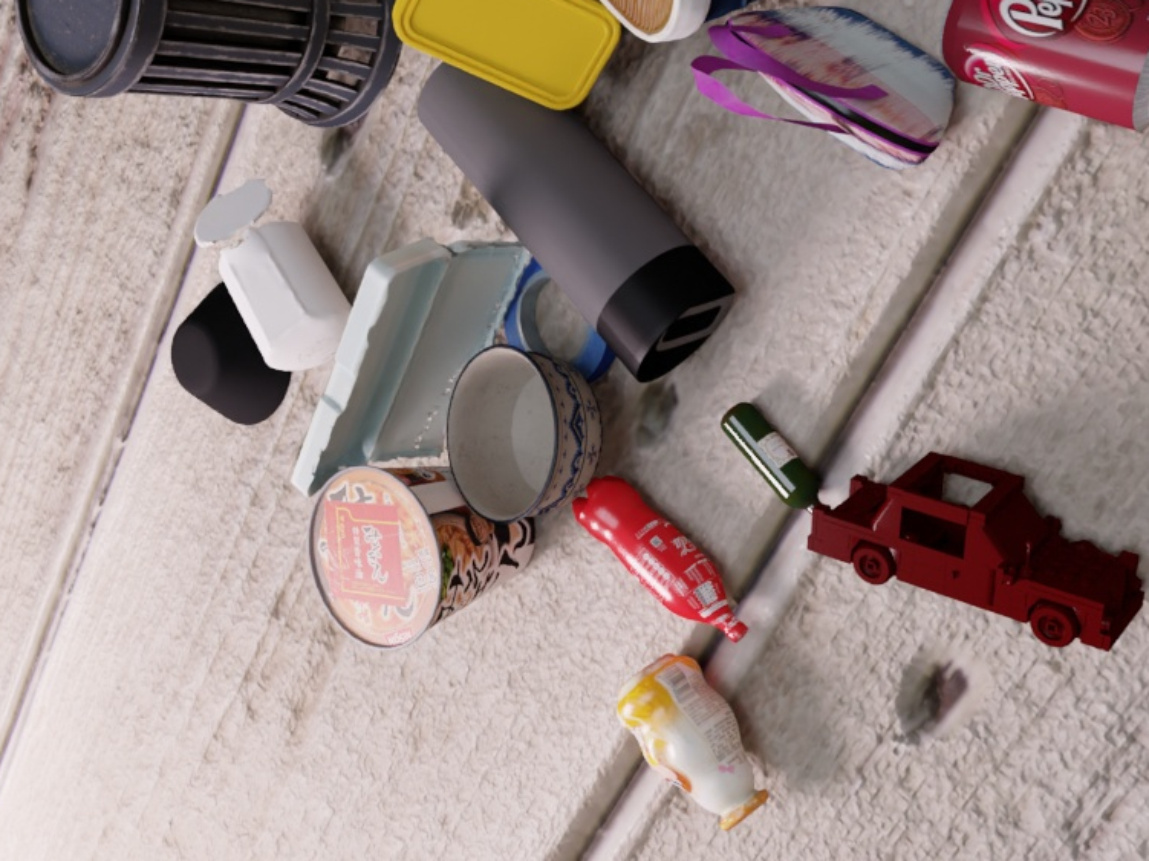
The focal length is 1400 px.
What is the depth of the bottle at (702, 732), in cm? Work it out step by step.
Edge pixels: (640, 671), (751, 813)
Physical size across the view ≈ 11.4 cm
Apparent size = √((751 - 640)² + (813 - 671)²) = 180 px
Distance = focal length × physical size / apparent size = 1400 × 11.4 / 180 = 88.7 cm
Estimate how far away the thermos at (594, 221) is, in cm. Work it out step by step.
Edge pixels: (442, 63), (697, 349)
Physical size across the view ≈ 24.7 cm
Apparent size = √((697 - 442)² + (349 - 63)²) = 383 px
Distance = focal length × physical size / apparent size = 1400 × 24.7 / 383 = 90.3 cm
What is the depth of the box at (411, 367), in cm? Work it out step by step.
Edge pixels: (423, 241), (311, 496)
Physical size across the view ≈ 18.8 cm
Apparent size = √((423 - 311)² + (496 - 241)²) = 279 px
Distance = focal length × physical size / apparent size = 1400 × 18.8 / 279 = 94.3 cm
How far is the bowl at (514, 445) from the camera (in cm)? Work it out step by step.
Edge pixels: (505, 345), (505, 522)
Physical size across the view ≈ 11.7 cm
Apparent size = 522 - 345 = 177 px
Distance = focal length × physical size / apparent size = 1400 × 11.7 / 177 = 92.5 cm
